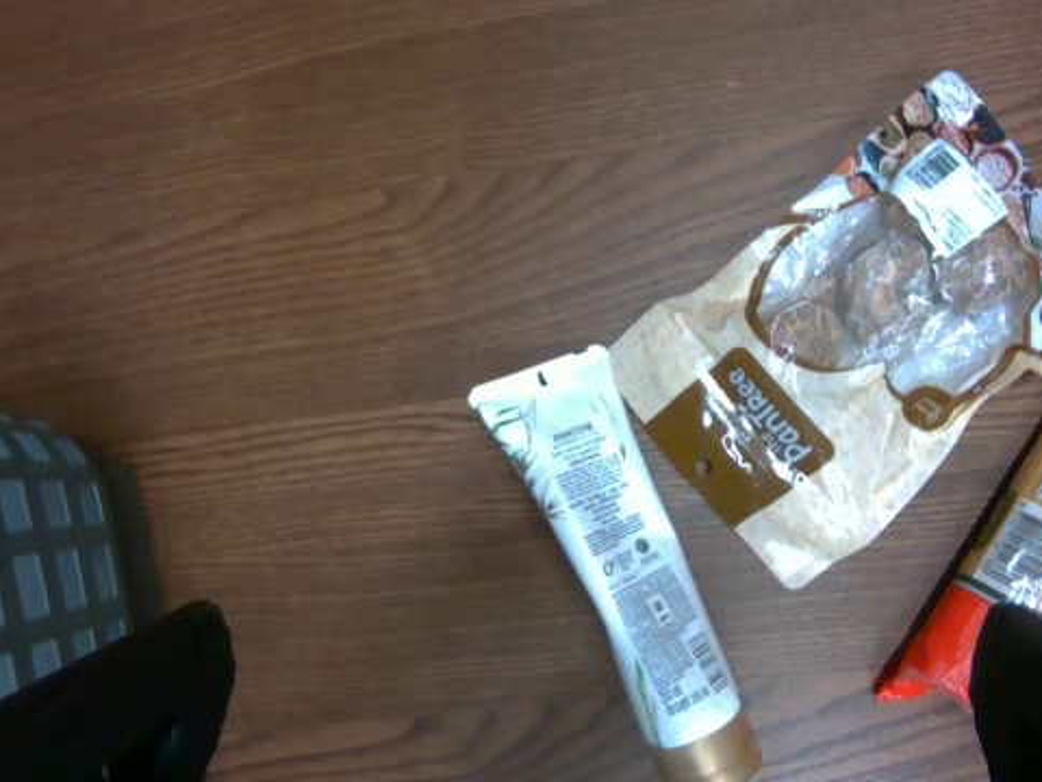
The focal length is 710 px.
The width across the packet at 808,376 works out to 13.5cm.
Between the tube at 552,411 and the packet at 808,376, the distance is 12.4cm.
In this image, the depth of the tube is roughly 34.5cm.
